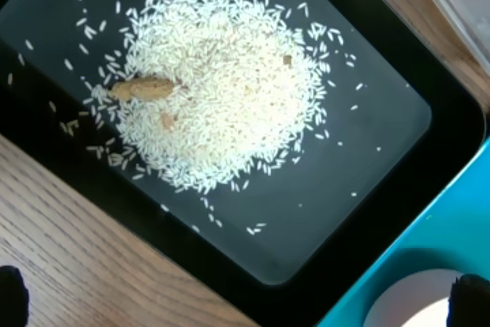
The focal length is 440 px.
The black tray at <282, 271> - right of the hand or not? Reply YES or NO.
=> YES.
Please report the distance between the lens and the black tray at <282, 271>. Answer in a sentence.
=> From the viewpoint of this photo, the black tray at <282, 271> is 30.4 cm away.
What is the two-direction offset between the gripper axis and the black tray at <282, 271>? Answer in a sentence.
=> The in-plane displacement from the gripper axis to the black tray at <282, 271> amounts to 3.0 cm right and 14.6 cm down.
